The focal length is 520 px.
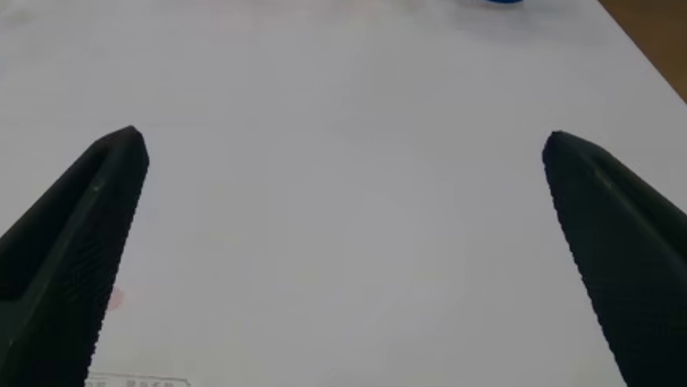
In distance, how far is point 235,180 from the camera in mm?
309

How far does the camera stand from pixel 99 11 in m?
0.43

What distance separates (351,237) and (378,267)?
2.4 centimetres

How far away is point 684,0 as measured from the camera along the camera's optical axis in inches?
92.48

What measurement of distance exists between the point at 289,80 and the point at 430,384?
0.24 meters

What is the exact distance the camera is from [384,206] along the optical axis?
307 millimetres

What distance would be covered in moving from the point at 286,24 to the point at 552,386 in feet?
1.13

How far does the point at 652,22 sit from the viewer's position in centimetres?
215.5

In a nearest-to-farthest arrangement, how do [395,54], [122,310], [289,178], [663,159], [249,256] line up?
[122,310] < [249,256] < [289,178] < [663,159] < [395,54]

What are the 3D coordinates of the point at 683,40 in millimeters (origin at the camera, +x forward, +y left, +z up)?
(2076, -1329, 603)

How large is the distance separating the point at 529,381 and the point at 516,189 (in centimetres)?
12.6

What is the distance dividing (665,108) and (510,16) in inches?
6.27

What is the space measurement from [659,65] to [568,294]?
2004mm

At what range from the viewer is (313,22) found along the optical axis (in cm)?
45.1

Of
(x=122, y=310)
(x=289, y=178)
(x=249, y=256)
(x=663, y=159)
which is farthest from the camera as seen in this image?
(x=663, y=159)

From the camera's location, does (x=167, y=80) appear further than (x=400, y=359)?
Yes

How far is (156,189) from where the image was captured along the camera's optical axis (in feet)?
0.97

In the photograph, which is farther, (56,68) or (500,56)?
(500,56)

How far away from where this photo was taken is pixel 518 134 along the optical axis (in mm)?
367

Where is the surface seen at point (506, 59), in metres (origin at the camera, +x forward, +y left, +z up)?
(0.437, -0.136, 0.113)

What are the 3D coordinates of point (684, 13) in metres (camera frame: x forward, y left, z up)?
(2.255, -1.454, 0.772)

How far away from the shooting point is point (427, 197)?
316 mm

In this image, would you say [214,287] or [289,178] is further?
[289,178]
